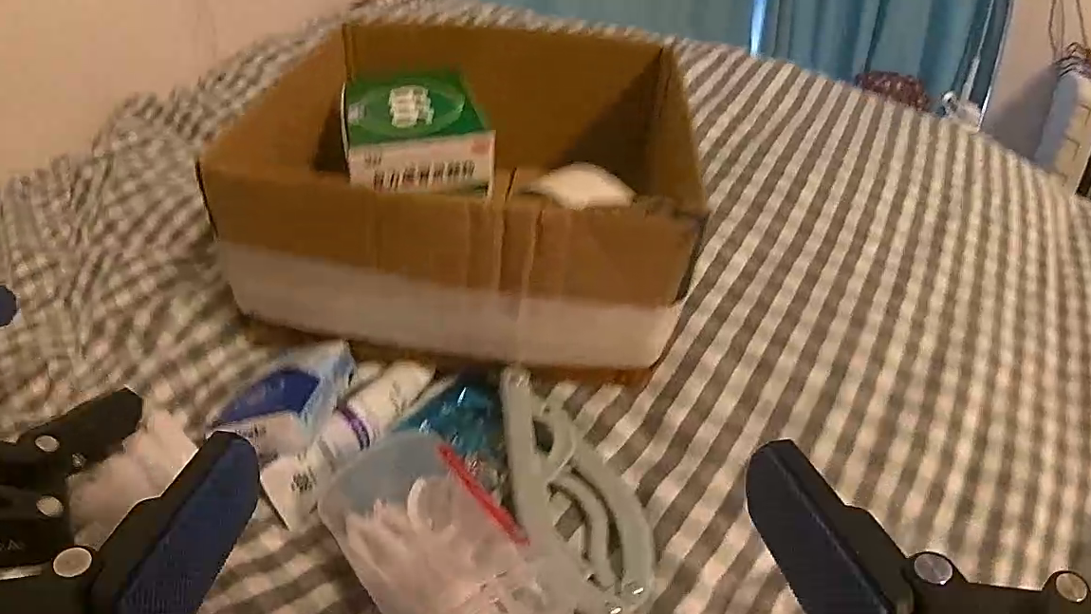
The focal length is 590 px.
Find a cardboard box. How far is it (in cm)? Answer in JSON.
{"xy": [451, 241], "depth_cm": 21.7}
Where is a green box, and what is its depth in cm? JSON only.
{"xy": [417, 127], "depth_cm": 29.2}
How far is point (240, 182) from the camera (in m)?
0.215
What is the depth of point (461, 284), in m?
0.232
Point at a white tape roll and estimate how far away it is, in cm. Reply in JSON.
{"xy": [574, 186], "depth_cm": 27.2}
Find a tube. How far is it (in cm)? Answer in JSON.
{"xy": [356, 426], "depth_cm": 24.9}
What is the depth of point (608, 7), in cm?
120.5
